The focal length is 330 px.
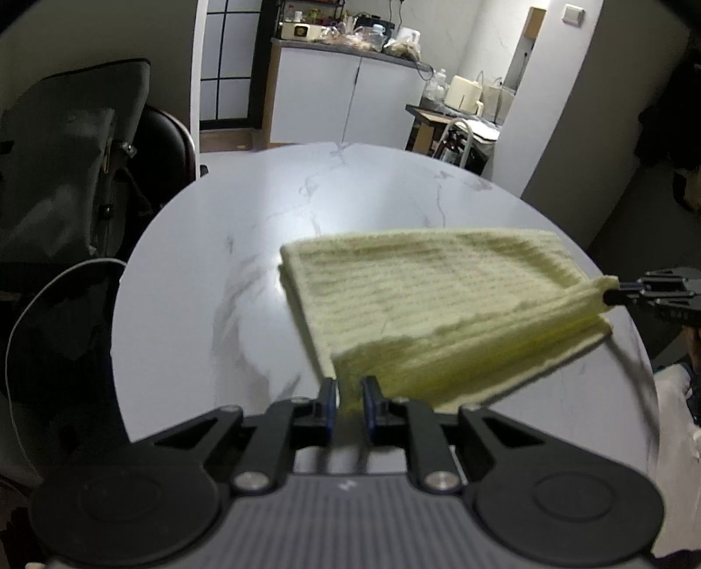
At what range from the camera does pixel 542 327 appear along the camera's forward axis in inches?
8.70

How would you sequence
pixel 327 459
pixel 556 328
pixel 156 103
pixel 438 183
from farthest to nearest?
pixel 156 103 → pixel 438 183 → pixel 556 328 → pixel 327 459

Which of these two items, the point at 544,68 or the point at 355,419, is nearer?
the point at 355,419

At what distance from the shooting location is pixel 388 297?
0.233 m

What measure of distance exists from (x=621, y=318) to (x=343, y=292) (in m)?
0.375

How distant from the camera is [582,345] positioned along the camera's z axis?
0.254 metres

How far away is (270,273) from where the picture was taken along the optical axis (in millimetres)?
234

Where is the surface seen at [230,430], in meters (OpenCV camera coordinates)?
(-0.033, 0.035, 0.083)

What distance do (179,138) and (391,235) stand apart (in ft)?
1.677

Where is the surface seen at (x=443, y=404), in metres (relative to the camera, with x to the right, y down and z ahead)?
(0.058, 0.058, 0.185)

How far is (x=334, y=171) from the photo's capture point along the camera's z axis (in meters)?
0.369

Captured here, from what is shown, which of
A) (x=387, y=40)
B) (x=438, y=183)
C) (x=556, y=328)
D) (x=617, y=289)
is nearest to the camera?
(x=556, y=328)

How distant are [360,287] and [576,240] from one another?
5.987ft

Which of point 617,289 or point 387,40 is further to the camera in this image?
point 387,40

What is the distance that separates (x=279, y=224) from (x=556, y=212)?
1448 millimetres

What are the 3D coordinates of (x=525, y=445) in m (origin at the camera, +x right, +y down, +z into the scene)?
(0.048, 0.037, 0.071)

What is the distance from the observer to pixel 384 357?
0.173 m

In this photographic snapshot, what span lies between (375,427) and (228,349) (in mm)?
119

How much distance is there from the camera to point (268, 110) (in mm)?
1802

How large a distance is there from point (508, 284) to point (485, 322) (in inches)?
3.69

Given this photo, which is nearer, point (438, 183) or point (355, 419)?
point (355, 419)

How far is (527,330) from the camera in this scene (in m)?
0.214

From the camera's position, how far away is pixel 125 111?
0.395 m
